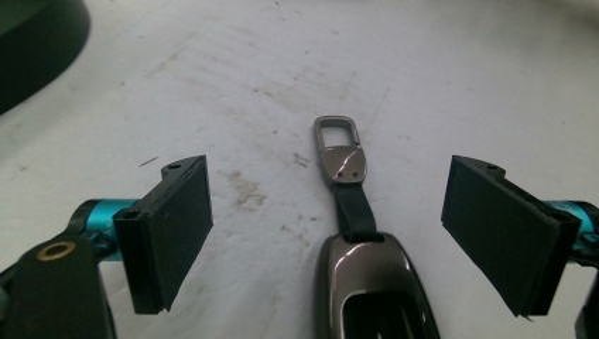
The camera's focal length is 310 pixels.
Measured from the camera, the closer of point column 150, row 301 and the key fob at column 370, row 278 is point column 150, row 301.
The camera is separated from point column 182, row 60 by 179 millimeters.
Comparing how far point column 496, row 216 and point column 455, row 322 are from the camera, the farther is point column 455, row 322.
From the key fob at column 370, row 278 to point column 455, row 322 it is 43 millimeters.
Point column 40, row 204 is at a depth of 124 millimeters.
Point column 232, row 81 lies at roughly 174 millimeters from the camera.
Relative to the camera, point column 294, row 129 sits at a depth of 160 millimeters.
